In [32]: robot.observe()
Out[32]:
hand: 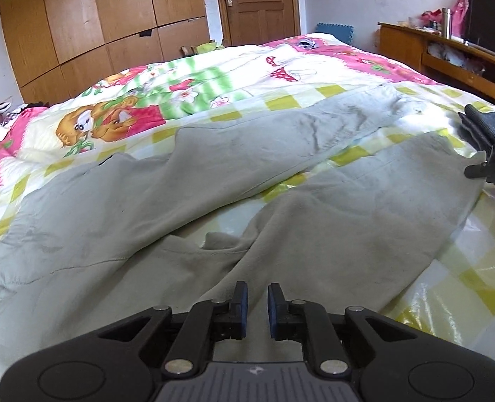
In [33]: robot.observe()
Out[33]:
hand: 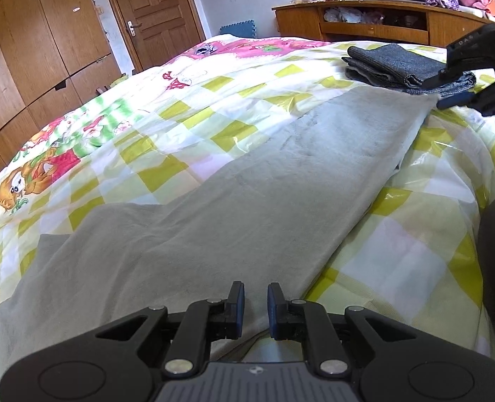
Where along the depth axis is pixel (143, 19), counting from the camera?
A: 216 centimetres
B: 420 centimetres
A
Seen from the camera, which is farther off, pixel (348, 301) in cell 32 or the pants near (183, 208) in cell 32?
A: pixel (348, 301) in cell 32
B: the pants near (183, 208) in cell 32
B
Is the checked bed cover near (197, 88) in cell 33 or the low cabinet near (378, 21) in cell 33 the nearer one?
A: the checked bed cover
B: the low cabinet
A
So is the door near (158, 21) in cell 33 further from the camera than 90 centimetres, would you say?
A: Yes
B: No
A
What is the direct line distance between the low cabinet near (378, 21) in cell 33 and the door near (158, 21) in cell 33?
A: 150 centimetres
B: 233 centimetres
B
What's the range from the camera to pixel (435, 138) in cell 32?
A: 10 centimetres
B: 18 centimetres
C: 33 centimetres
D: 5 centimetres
C
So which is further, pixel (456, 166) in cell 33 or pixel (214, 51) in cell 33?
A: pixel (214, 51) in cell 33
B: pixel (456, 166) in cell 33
A
